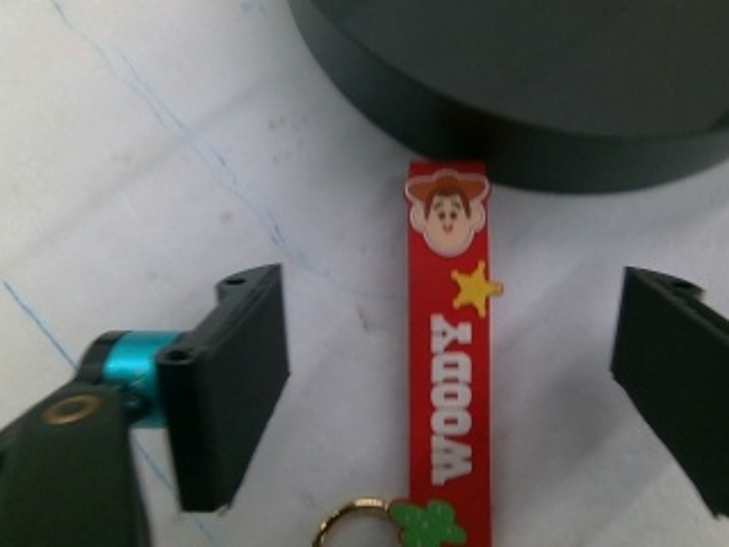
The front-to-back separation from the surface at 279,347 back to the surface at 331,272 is 2.2 centimeters.
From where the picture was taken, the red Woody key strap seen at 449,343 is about 9.8 centimeters away.
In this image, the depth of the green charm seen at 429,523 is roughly 9.5 centimeters.
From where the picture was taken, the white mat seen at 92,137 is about 13.0 centimeters away.
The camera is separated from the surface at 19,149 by 13.1 centimeters.
